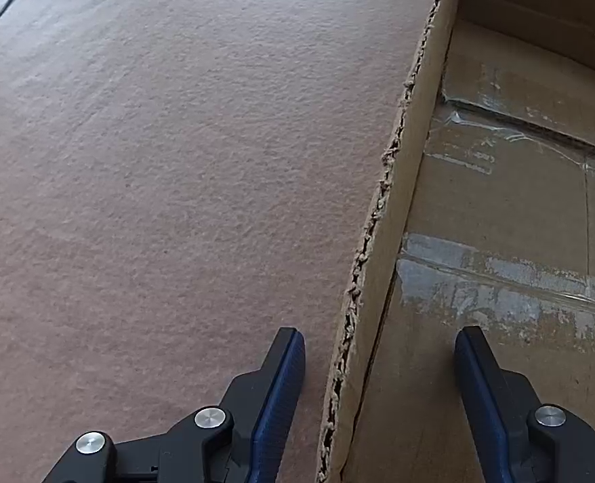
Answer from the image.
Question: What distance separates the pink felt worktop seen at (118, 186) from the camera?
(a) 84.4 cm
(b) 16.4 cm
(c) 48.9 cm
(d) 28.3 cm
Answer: (b) 16.4 cm

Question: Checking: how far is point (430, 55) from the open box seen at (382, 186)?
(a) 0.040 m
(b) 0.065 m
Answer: (b) 0.065 m

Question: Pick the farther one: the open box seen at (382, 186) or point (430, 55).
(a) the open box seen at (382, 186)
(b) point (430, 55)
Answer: (b) point (430, 55)

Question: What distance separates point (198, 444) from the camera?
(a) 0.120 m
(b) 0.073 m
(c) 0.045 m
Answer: (b) 0.073 m

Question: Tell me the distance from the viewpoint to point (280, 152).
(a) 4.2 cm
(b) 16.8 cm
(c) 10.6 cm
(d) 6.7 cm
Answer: (b) 16.8 cm

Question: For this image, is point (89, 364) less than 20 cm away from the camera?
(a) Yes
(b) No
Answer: (a) Yes

